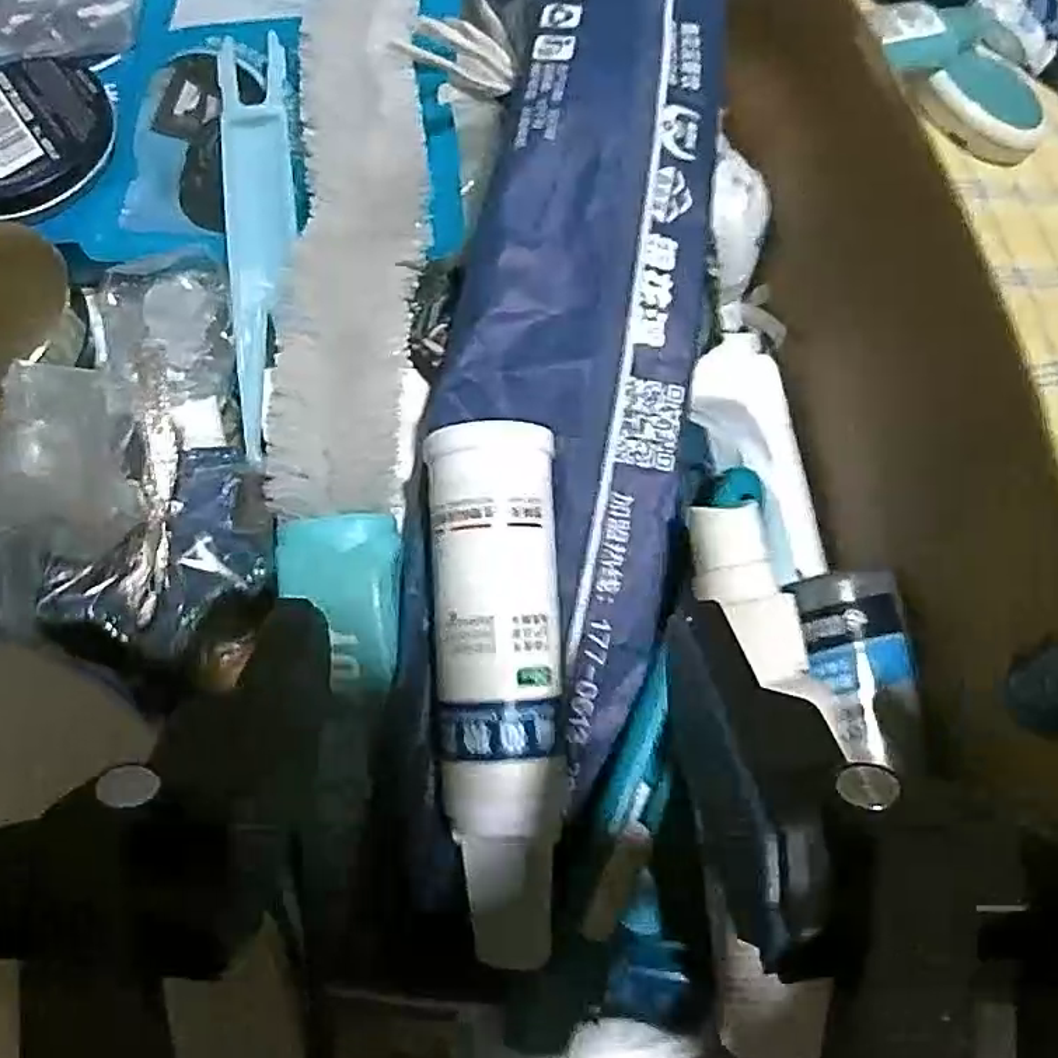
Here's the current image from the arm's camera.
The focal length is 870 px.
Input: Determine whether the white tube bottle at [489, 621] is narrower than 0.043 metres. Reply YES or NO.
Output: YES.
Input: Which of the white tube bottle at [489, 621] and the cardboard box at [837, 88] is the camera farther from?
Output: The cardboard box, I'd say.
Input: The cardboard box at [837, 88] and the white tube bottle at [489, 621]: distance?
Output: It comes to 153 millimetres.
